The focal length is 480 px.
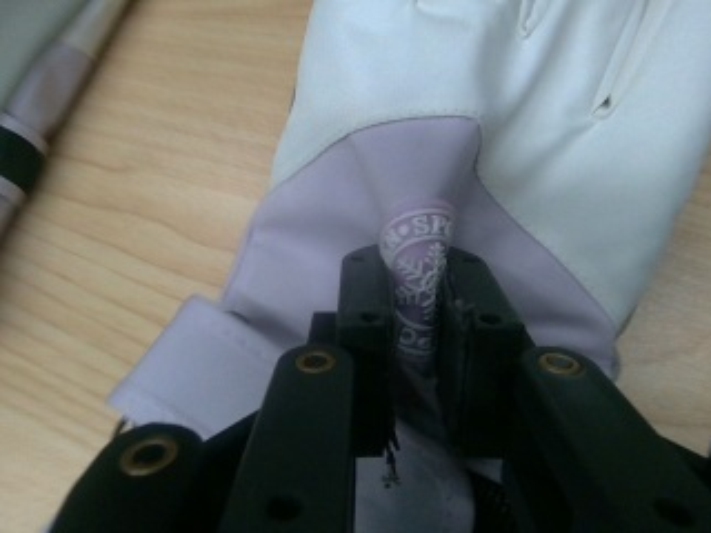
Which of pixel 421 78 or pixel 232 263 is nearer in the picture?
pixel 421 78

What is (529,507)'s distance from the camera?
68mm

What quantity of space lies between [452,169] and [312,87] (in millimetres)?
40

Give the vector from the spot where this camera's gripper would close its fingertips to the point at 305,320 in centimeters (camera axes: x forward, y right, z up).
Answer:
(0.7, -2.2, -0.5)

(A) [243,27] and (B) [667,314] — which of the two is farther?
(A) [243,27]

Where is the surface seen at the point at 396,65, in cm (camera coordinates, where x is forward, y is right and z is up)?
(9.8, 0.8, 4.1)

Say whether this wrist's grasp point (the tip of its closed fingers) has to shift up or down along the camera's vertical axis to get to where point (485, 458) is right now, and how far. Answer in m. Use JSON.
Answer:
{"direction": "down", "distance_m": 0.026}

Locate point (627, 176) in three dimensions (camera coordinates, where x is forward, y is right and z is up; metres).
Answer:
(0.100, 0.057, 0.019)

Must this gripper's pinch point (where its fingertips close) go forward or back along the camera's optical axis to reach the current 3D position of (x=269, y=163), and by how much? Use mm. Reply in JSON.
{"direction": "forward", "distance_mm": 51}

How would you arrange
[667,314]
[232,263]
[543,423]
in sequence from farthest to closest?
[232,263]
[667,314]
[543,423]

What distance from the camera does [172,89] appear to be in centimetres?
18.5

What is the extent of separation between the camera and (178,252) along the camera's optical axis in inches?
6.11

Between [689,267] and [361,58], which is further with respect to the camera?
[689,267]

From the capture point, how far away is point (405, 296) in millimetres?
93

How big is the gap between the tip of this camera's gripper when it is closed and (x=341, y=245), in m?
0.020

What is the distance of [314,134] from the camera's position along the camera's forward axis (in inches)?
4.35

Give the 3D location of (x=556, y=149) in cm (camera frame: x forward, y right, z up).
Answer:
(10.5, 4.4, 2.6)

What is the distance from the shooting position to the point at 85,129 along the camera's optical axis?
0.603 ft

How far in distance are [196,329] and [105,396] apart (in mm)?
49

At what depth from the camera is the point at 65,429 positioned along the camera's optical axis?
137 millimetres

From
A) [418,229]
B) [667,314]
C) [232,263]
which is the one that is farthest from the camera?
[232,263]

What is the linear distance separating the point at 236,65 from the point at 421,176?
0.400 feet

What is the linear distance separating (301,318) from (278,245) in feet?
0.064

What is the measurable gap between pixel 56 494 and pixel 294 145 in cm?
11.3

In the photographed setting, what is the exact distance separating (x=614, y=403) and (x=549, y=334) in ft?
0.144

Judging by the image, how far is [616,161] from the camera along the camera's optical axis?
10.1 centimetres

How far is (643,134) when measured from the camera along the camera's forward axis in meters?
0.100
